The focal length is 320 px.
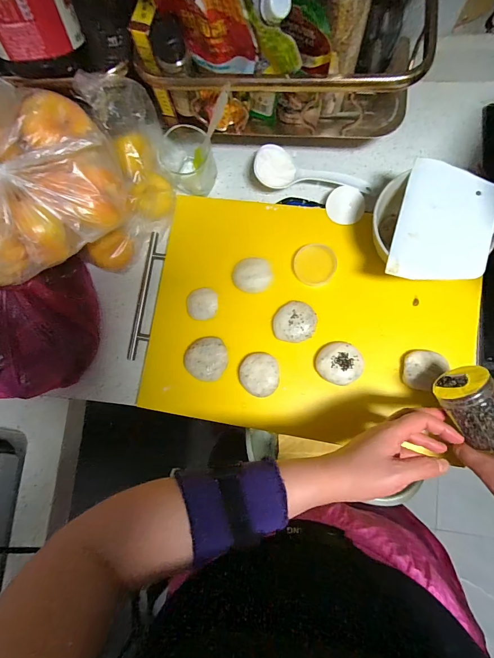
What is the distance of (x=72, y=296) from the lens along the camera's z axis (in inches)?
18.89

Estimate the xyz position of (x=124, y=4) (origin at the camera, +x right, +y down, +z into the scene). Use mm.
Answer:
(-154, -410, 408)

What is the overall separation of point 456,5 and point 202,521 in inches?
26.26

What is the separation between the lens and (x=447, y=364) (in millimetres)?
417

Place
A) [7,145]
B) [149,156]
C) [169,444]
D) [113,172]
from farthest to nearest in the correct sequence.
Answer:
[169,444], [149,156], [113,172], [7,145]

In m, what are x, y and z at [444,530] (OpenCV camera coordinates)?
(0.700, 0.712, 1.146)

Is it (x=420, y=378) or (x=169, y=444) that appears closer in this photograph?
(x=420, y=378)

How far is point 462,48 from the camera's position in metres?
0.460

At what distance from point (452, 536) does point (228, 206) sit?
1.340 meters

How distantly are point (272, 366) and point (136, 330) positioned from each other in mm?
214

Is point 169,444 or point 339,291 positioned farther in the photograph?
point 169,444

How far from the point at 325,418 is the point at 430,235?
26.3 cm

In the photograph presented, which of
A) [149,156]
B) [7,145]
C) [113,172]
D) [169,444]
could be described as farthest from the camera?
[169,444]

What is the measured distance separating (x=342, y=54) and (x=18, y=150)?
0.368 metres

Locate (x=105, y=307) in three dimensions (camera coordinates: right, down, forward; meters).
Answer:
(-0.226, -0.035, 0.517)

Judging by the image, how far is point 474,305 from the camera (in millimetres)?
430

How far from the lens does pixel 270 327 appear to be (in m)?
0.457

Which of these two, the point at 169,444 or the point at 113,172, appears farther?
the point at 169,444

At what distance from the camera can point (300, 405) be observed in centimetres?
44.6

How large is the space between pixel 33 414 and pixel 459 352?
2.048 feet

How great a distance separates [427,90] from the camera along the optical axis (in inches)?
19.51

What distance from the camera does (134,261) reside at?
0.500 meters

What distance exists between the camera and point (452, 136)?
48.2cm
